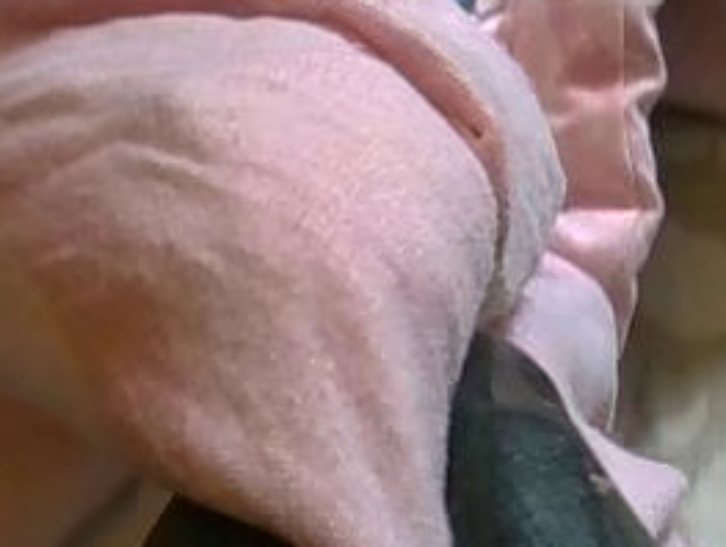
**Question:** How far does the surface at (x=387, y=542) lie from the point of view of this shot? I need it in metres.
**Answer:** 0.057 metres

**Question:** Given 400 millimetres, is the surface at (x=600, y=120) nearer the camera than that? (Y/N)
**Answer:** Y

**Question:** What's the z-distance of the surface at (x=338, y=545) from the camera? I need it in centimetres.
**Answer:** 5.7 centimetres

